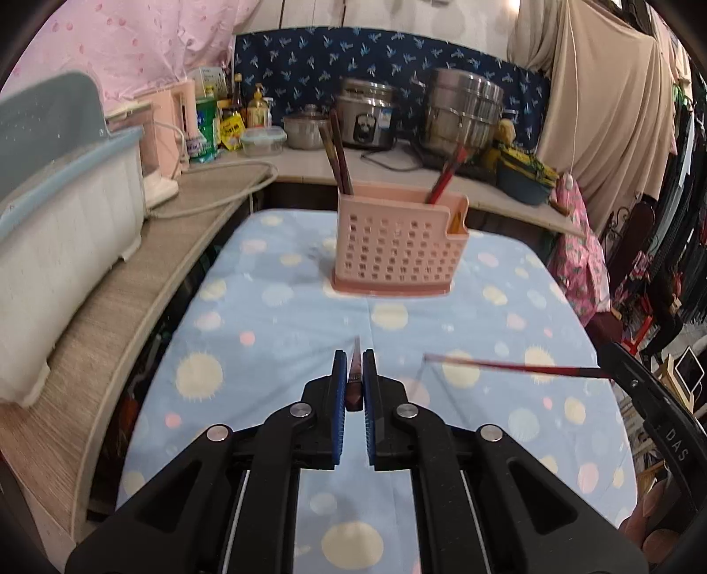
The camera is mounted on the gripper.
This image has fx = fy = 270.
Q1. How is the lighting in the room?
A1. Fairly even indoor light

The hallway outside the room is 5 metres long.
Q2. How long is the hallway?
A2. 5 metres

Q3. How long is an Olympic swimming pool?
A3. An Olympic swimming pool is 50 metres long.

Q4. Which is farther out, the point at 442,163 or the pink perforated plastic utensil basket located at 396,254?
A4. the point at 442,163

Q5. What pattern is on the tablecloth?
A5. Pale, multicoloured round shapes on light blue

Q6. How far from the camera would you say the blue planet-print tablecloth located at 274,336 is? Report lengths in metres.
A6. about 0.325 m

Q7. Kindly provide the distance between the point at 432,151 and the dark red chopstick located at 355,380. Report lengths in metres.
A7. about 0.917 m

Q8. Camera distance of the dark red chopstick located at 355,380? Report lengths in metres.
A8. about 0.115 m

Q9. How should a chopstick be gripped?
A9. Hold it gently around the middle so it doesn't slip or snap.

